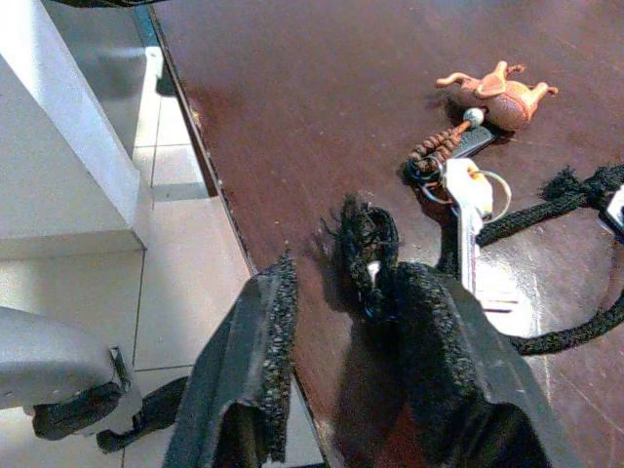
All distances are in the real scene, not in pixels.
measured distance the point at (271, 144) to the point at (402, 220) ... 0.058 metres
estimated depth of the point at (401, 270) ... 0.102 metres
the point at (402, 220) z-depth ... 0.130 metres
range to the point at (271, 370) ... 0.071 metres
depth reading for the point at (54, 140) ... 0.568 metres
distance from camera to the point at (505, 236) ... 0.126 metres
